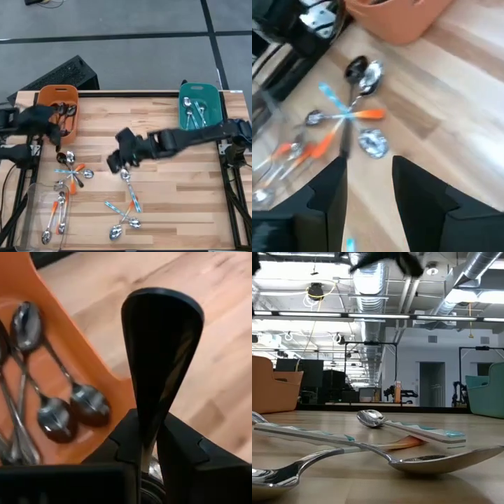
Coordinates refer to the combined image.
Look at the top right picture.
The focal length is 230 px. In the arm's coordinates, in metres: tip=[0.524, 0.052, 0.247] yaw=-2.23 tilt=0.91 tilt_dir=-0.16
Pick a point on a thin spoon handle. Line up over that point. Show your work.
Thin spoon handle: at (348, 241)
Spot straight below the gripper: (453, 203)
Error right in the picture ~ -0.156 m
Error up in the picture ~ -0.048 m
Picture right, in the arm's axes = (cos(yaw), sin(yaw)) = (cos(-2.23), sin(-2.23)) = (-0.612, -0.790)
Picture up, in the arm's axes = (-sin(yaw), cos(yaw)) = (0.790, -0.612)
Move = error right * picture right + error up * picture up = -0.156 * (-0.612, -0.790) + (-0.048) * (0.790, -0.612) = (0.058, 0.153) m
New position = tip + move = (0.524, 0.052) + (0.058, 0.153) = (0.582, 0.205) m
Length of the move = sqrt(0.058**2 + 0.153**2) = 0.164 m
Lined up before the move (within 0.02 m)? 0.164 >= 0.02, so no
